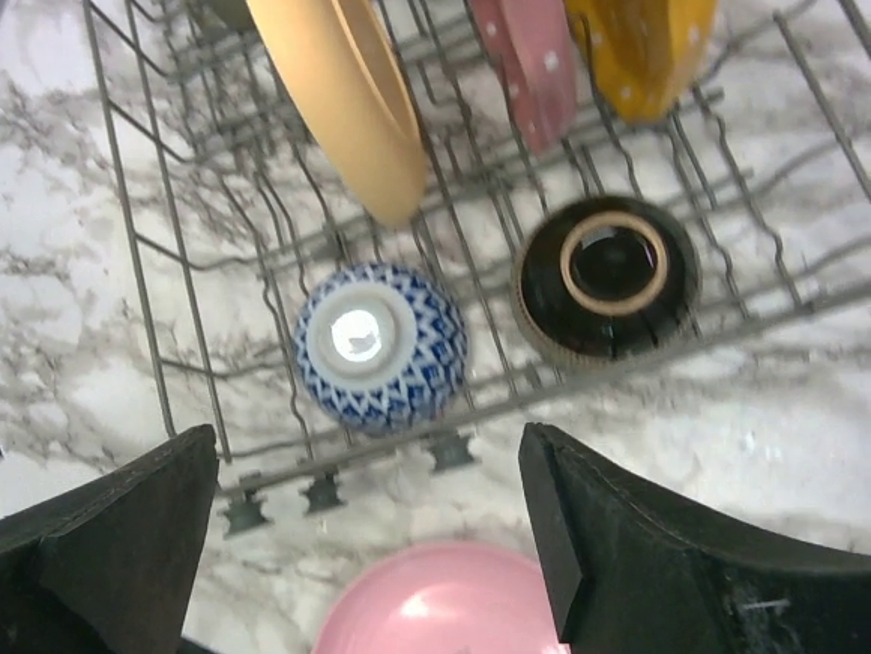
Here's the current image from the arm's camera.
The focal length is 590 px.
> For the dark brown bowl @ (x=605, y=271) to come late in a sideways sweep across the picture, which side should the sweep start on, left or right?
left
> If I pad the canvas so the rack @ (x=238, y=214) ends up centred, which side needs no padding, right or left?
right
